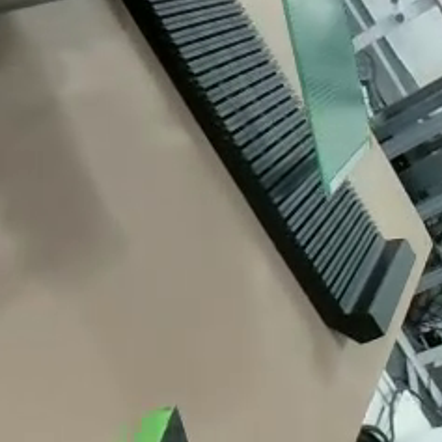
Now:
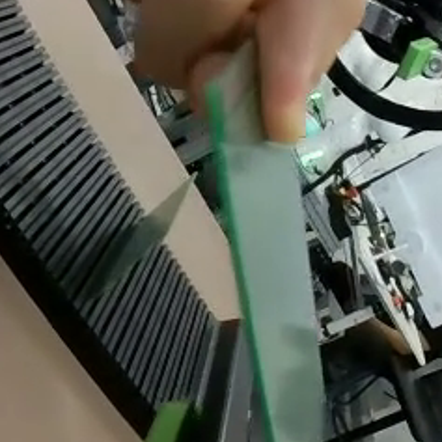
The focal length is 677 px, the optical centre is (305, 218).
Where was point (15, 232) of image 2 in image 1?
[231, 141]
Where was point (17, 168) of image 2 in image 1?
[232, 99]
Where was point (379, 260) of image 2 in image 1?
out of view
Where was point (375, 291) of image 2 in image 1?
out of view
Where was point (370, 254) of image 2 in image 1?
out of view
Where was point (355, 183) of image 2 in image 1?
out of view
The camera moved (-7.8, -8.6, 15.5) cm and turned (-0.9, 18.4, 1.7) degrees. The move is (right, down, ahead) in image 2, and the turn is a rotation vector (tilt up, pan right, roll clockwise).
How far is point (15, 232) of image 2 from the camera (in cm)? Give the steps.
In image 1: (231, 141)
Lens distortion: too large to triangulate
Depth by eye ~ 40.4 cm
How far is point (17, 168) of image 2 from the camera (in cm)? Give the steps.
In image 1: (232, 99)
Lens distortion: too large to triangulate
Depth by eye ~ 43.0 cm
